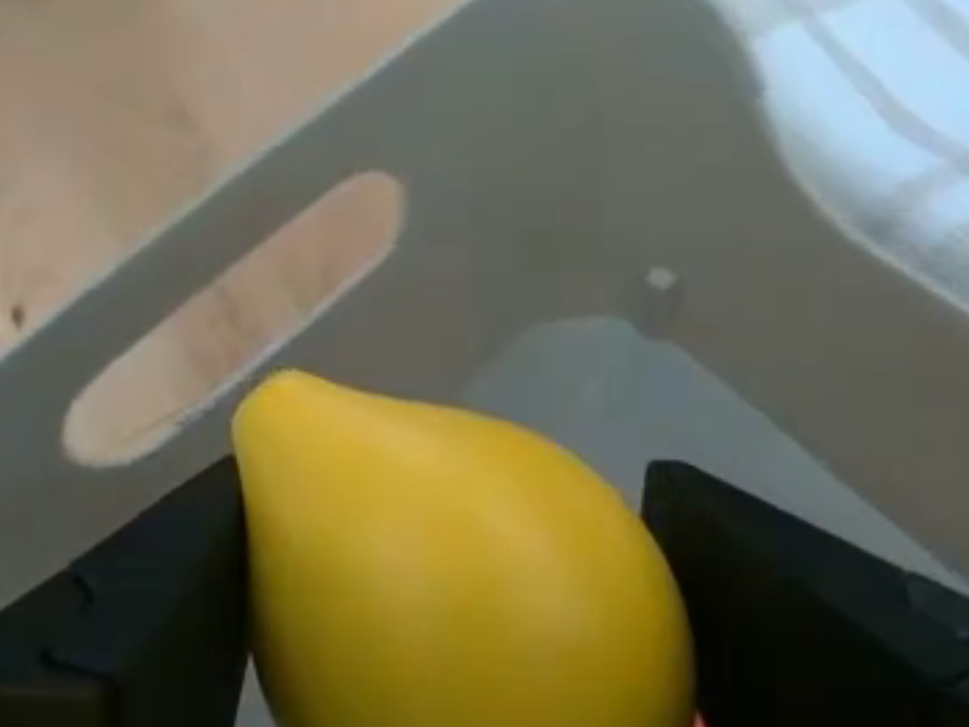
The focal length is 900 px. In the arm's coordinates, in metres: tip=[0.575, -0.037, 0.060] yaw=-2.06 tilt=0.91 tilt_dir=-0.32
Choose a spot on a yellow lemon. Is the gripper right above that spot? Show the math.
Yellow lemon: at (447, 593)
Spot straight below the gripper: (469, 509)
Offset right in the picture ≈ 0.002 m
Offset up in the picture ≈ -0.018 m
Picture right, in the arm's axes = (cos(yaw), sin(yaw)) = (cos(-2.06), sin(-2.06)) = (-0.470, -0.883)
Picture up, in the arm's axes = (-sin(yaw), cos(yaw)) = (0.883, -0.470)
Move = offset right × picture right + offset up × picture up = 0.002 × (-0.470, -0.883) + (-0.018) × (0.883, -0.470) = (-0.017, 0.007) m
Goal = tip + move = (0.575, -0.037) + (-0.017, 0.007) = (0.558, -0.030) m
Length of the move = √((-0.017)² + 0.007²) = 0.018 m
Lined up (within 0.02 m)? 0.018 < 0.02, so yes
